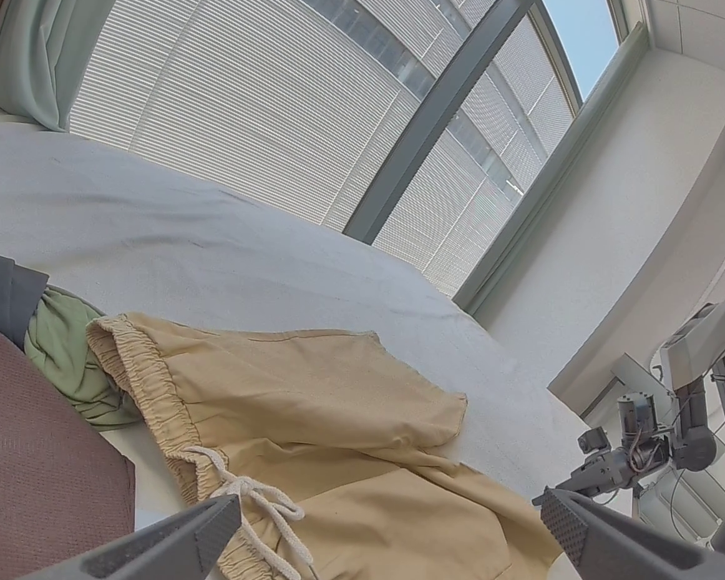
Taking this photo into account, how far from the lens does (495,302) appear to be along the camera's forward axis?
7.082ft

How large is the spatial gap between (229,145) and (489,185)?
4.827 ft

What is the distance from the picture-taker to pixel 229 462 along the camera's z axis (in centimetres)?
19.6

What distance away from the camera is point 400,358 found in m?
0.59

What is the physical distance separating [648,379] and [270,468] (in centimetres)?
233.5

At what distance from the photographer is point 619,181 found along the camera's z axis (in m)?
1.66

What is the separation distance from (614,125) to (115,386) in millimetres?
2668

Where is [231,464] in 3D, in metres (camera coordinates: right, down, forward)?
(-0.094, 0.119, 0.196)

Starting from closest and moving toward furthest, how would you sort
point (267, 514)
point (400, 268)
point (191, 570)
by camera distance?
point (191, 570) → point (267, 514) → point (400, 268)

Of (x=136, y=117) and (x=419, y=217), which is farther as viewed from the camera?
(x=419, y=217)

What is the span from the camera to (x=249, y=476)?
0.679 feet

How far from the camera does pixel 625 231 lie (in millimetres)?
1623

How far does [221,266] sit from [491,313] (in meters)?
2.01

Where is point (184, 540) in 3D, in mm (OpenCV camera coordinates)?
(-43, 56, 56)

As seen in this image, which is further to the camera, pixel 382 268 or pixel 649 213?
pixel 649 213

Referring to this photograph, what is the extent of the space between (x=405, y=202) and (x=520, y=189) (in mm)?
957

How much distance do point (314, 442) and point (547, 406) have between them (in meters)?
0.90

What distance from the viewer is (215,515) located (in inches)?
2.78

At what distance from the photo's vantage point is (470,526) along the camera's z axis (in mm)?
261

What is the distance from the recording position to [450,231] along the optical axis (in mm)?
1925

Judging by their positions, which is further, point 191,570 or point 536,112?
point 536,112

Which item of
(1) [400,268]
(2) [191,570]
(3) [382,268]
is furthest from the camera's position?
(1) [400,268]

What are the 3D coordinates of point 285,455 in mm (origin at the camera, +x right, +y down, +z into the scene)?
(-64, 132, 237)
